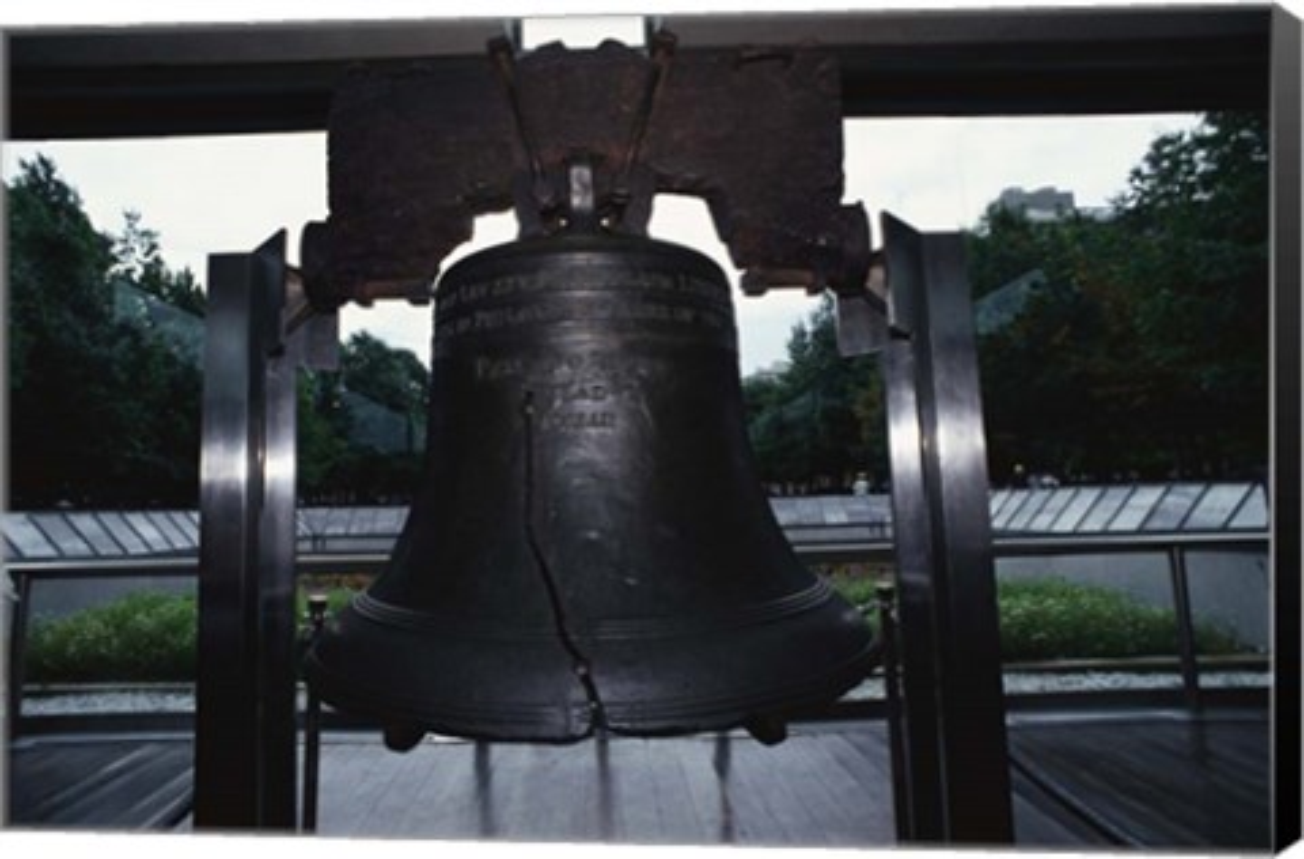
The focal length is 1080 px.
> Estimate how far the black metal frame located at (251, 539) lies from the vertical support beam located at (944, 547) in the physical scene.
As the crow flies, the vertical support beam located at (944, 547) to the black metal frame located at (251, 539) is 1.53 meters.
> Straight-line distance, pixel (729, 131) to the bell lip located at (577, 705)?
The straight-line distance between pixel (729, 131) and the bell lip located at (577, 705) is 1.39 meters.
> What's the distance to the black metal frame located at (251, 539) from the camera position?
The depth of the black metal frame located at (251, 539) is 2.42 meters.
> What's the distance to the liberty bell located at (590, 515) from the camera position?
The liberty bell located at (590, 515) is at a depth of 2.25 meters.
> What's the distance from my viewpoint to the vertical support beam located at (944, 547)?
The distance between the lens and the vertical support beam located at (944, 547) is 2.34 meters.
> What's the length of the vector from the liberty bell located at (590, 515) to pixel (672, 531)?
The segment joining the liberty bell located at (590, 515) and pixel (672, 531) has a length of 0.18 meters.
> The bell lip located at (577, 705) and pixel (240, 659): how much farther off is the second one?
How much farther pixel (240, 659) is than the bell lip located at (577, 705) from the camera: 0.38 meters.
